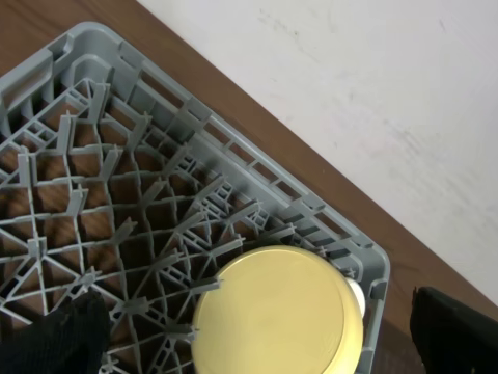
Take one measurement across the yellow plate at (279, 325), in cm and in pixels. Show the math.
Actual size ≈ 17.0 cm
Edge pixels: (196, 310), (358, 310)
Size in pixels = 358 - 196 = 162 px
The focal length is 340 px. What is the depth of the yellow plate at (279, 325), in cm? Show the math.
Distance from the camera = focal length × actual size / size in pixels = 340 × 17.0 / 162 = 35.7 cm
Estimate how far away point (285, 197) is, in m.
0.468
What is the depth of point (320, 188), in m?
0.598
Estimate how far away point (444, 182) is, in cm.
56.3
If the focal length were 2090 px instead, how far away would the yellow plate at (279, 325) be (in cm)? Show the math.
Distance from the camera = focal length × actual size / size in pixels = 2090 × 17.0 / 162 = 219.3 cm
